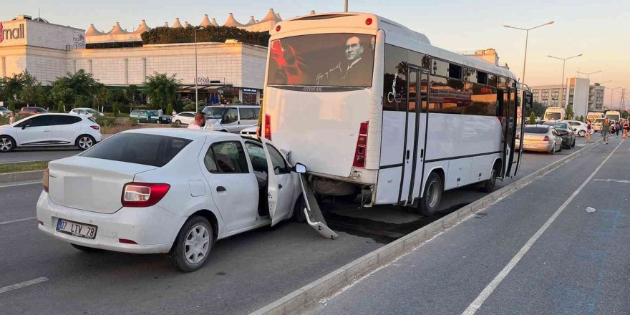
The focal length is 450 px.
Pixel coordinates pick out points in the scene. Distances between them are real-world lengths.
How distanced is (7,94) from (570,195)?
225 feet

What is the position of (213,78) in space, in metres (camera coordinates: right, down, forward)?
(-16.49, -12.88, 73.62)

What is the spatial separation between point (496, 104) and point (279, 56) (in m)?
5.58

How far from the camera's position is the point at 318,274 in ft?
16.9

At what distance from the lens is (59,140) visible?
59.6 ft

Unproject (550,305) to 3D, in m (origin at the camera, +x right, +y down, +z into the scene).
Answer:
(2.30, 1.45, 4.42)

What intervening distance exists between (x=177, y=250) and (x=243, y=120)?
1973 centimetres

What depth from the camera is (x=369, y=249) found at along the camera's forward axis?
6.21 meters

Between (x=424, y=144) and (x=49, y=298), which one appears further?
(x=424, y=144)

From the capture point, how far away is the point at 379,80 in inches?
255

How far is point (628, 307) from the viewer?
14.4 ft

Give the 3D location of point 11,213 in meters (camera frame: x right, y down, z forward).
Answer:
(-5.01, 0.93, 7.46)

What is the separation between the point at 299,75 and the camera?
7250 millimetres

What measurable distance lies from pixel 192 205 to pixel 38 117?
16422mm

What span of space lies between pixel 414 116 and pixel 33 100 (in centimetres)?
6672

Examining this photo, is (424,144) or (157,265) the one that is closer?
(157,265)

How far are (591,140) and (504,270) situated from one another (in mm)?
37579

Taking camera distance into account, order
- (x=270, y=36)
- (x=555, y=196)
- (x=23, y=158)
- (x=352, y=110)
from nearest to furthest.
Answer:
(x=352, y=110) < (x=270, y=36) < (x=555, y=196) < (x=23, y=158)

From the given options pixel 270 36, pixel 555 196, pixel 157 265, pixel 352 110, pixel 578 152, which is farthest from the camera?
pixel 578 152

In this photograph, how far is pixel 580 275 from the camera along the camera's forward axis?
5.26 meters

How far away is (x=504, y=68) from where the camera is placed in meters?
10.9

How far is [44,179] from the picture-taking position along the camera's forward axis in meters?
5.07
